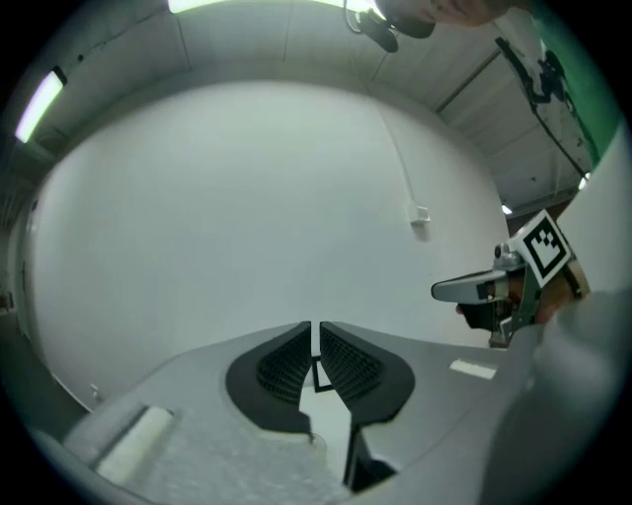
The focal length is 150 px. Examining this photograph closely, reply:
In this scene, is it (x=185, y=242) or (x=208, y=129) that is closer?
(x=185, y=242)

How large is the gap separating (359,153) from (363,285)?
54.7cm

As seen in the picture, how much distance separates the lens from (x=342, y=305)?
1.489ft

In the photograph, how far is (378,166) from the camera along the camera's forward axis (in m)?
0.576

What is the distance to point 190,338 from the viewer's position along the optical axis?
33.7cm

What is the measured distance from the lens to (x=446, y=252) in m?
0.599

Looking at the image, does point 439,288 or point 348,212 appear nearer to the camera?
point 439,288

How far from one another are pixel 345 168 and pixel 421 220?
14.78 inches

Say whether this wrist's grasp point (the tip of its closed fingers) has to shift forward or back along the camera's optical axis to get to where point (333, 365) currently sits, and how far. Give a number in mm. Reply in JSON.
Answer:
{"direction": "back", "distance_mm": 20}

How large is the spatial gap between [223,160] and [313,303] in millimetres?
587

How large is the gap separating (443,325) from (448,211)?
1.975ft

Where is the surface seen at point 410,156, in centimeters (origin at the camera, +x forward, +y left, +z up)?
(64.8, -50.6, 51.1)

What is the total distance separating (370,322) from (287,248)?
37.1 centimetres

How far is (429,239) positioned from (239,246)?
2.478 feet

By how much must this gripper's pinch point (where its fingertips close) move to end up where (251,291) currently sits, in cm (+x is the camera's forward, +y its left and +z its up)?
(29.4, 19.7, -6.6)

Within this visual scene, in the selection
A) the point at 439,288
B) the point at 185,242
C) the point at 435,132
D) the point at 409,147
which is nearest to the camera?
the point at 439,288

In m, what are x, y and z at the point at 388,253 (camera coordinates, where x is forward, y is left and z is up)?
(0.517, -0.265, -0.013)

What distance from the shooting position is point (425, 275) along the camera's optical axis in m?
0.543

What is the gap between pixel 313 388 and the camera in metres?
0.360

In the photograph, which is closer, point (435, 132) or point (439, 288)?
point (439, 288)

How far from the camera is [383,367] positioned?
51mm

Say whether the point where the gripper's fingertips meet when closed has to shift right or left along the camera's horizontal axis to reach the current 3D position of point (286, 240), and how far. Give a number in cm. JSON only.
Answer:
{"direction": "left", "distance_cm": 9.9}

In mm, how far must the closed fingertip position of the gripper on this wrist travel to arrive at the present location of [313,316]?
353

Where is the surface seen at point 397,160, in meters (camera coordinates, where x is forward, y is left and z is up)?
(0.614, -0.397, 0.445)

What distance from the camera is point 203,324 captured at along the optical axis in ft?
1.170

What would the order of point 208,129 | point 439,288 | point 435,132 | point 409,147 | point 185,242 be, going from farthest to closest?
point 435,132 > point 409,147 > point 208,129 > point 185,242 > point 439,288

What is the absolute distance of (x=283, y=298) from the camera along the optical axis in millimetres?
421
